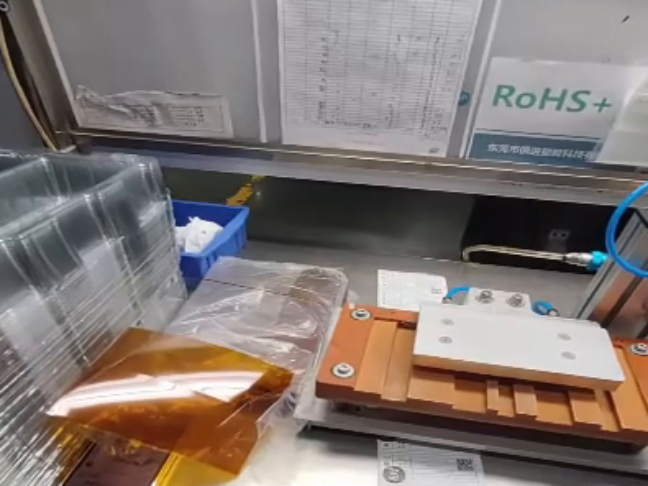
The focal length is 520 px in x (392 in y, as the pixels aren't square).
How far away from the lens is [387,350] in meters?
0.448

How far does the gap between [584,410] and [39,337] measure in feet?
1.366

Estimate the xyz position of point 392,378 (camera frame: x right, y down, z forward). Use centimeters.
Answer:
(5.8, 15.1, 41.6)

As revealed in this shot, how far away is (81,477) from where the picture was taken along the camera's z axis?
411 millimetres

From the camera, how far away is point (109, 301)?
1.439ft

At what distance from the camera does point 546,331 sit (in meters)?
0.438

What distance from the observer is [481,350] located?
0.411m

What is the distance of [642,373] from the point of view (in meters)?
0.425

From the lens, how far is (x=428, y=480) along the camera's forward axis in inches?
15.90

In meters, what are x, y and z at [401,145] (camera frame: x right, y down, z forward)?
(0.097, -0.156, 0.665)

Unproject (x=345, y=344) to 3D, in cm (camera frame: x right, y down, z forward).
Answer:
(1.9, 12.1, 44.9)

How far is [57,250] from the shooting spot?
0.373 metres

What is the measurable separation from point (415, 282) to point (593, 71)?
0.363 m

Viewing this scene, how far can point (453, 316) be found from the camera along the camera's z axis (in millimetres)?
456
